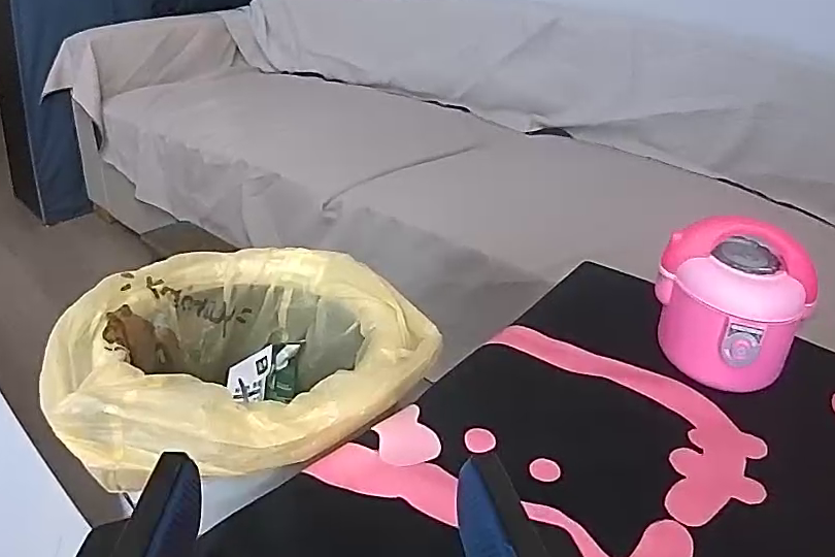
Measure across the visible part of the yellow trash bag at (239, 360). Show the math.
Actual size ~ 27.9 cm
Endpoints: (41, 390), (437, 331)
Apparent size = sqrt((437 - 41)**2 + (390 - 331)**2) = 400 px
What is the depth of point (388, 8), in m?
1.58
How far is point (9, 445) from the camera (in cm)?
52.0
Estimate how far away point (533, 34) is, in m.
1.28
